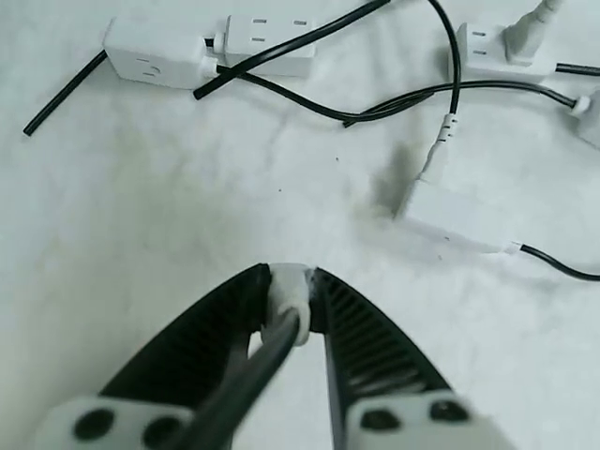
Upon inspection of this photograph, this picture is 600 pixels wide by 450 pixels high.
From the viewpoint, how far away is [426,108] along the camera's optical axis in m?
0.237

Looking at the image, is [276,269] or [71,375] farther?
[71,375]

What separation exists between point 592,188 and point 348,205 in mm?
128

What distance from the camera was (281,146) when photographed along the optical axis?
9.14 inches

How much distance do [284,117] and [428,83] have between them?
3.31 inches

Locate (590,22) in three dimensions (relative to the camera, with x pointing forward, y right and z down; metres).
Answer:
(0.252, 0.176, -0.117)

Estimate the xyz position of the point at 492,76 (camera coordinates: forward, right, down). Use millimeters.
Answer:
(225, 104, -75)

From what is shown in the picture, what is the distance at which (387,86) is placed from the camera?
24.2cm

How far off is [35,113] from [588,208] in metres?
0.305

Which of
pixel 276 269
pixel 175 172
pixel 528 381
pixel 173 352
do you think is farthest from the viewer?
pixel 175 172

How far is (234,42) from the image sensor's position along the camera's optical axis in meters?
0.226

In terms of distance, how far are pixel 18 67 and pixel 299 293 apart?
0.240m

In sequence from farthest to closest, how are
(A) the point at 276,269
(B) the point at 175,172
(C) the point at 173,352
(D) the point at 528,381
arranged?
(B) the point at 175,172
(D) the point at 528,381
(A) the point at 276,269
(C) the point at 173,352

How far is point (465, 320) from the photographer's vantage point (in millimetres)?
206

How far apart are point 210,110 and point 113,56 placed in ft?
0.180

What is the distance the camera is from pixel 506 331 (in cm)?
20.4

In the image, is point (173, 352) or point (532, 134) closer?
point (173, 352)

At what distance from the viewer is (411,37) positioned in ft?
0.822

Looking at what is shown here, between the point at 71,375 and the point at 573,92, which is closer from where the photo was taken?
the point at 71,375

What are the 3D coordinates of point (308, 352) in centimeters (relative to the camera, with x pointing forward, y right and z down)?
(20.3, 0.7, 6.4)

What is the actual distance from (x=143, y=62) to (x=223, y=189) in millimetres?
78

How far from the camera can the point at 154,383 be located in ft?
0.273

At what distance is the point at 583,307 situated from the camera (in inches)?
8.13
